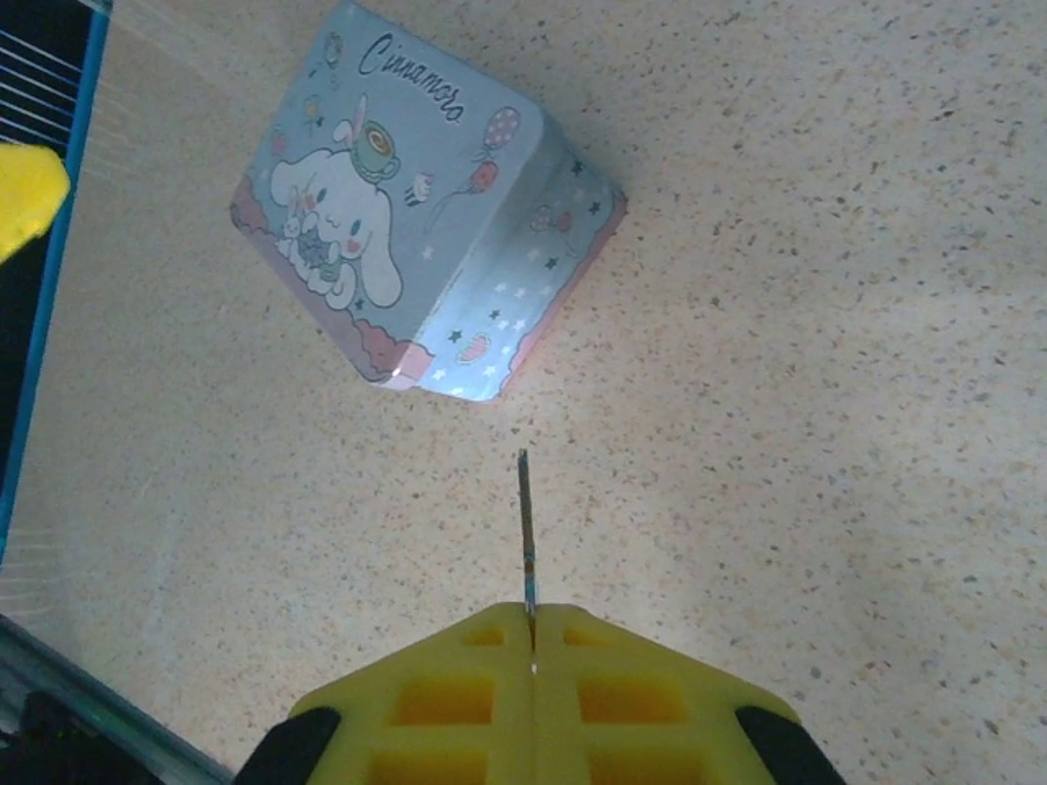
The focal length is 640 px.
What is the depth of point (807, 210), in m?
0.249
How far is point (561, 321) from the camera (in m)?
0.306
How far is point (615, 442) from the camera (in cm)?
28.0
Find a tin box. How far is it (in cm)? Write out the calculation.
Position in the image: (429, 221)
Opposite edges: (344, 354), (495, 80)
Size in pixels = sqrt((495 - 344)**2 + (354 - 80)**2) = 313 px
Actual size ~ 12.7 cm
Distance = focal length * actual size / size in pixels = 640 * 12.7 / 313 = 26.0 cm
